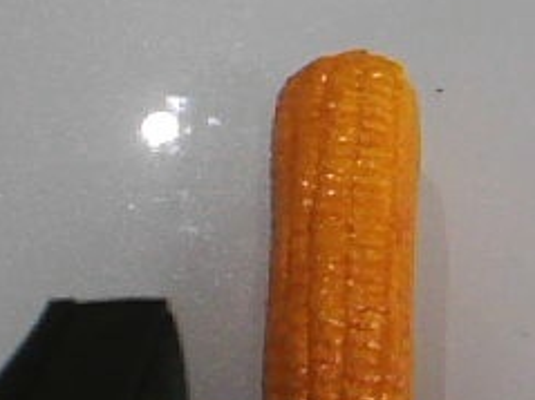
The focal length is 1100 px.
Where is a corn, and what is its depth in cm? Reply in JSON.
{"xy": [348, 117], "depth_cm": 30.8}
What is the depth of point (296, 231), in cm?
29.5
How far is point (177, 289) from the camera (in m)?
0.327
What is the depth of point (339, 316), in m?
0.281
